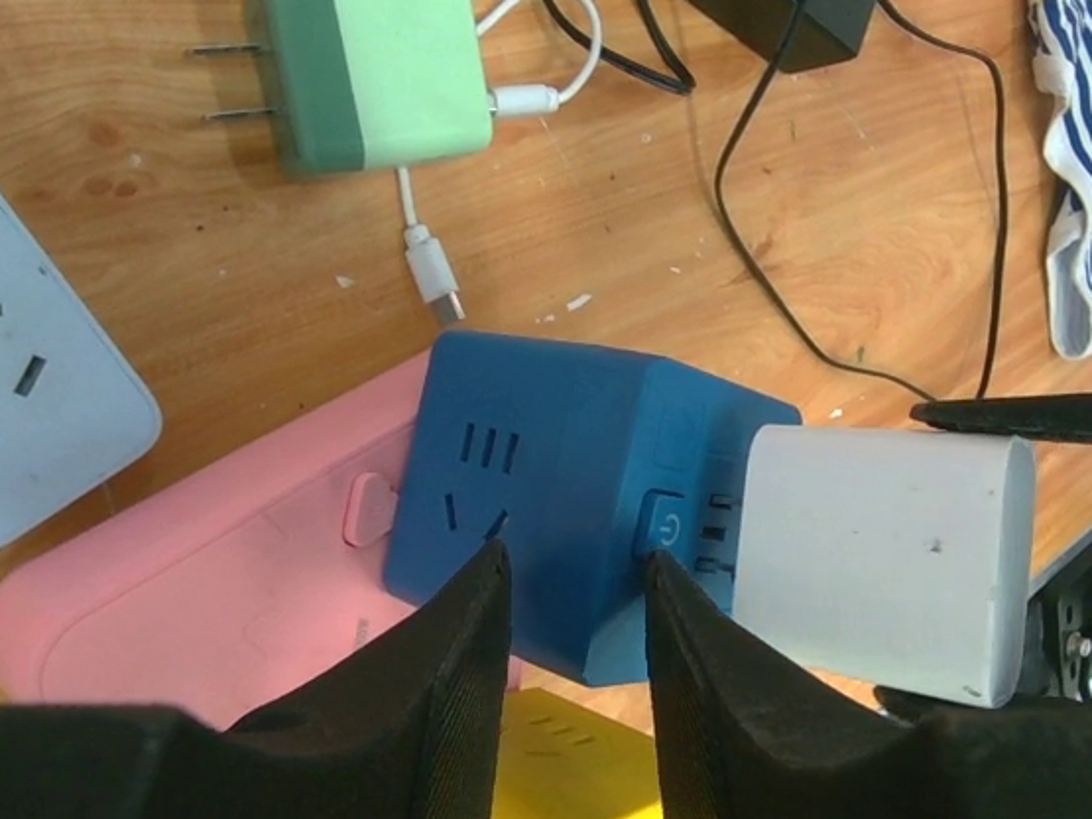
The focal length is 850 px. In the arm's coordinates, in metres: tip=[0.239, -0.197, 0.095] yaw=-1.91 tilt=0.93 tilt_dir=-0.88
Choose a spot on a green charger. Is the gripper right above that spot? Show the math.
Green charger: at (366, 42)
Spot straight below the gripper: (571, 555)
Gap right in the image ≈ -0.016 m
Gap up in the image ≈ 0.098 m
Image right, in the arm's axes = (cos(yaw), sin(yaw)) = (cos(-1.91), sin(-1.91)) = (-0.333, -0.943)
Image up, in the arm's axes = (-sin(yaw), cos(yaw)) = (0.943, -0.333)
Move = gap right × image right + gap up × image up = -0.016 × (-0.333, -0.943) + 0.098 × (0.943, -0.333) = (0.098, -0.018) m
Target = tip + move = (0.239, -0.197) + (0.098, -0.018) = (0.337, -0.215) m
Distance to move = √(0.098² + (-0.018)²) = 0.100 m
Lined up (within 0.02 m)? 0.100 ≥ 0.02, so no
